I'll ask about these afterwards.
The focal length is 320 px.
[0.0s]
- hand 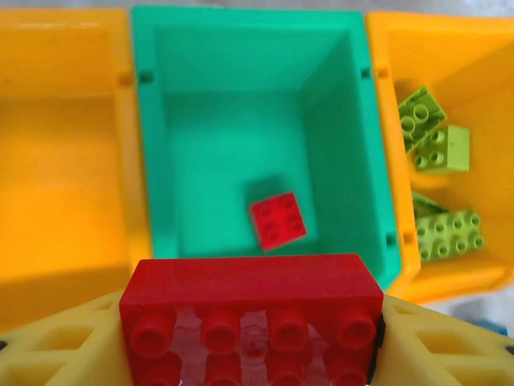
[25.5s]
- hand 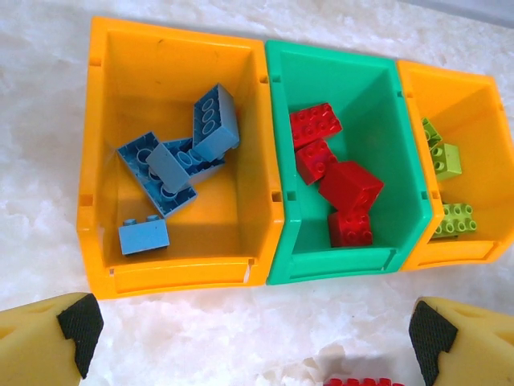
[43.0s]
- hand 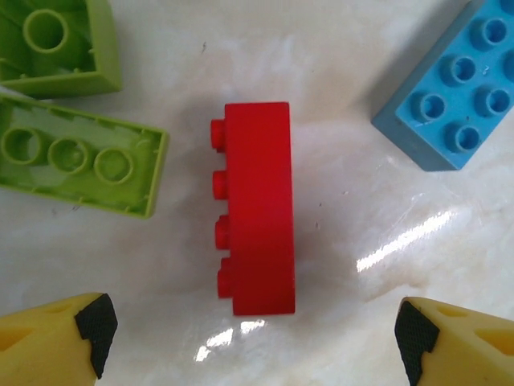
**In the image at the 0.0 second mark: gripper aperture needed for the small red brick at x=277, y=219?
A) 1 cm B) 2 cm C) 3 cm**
C

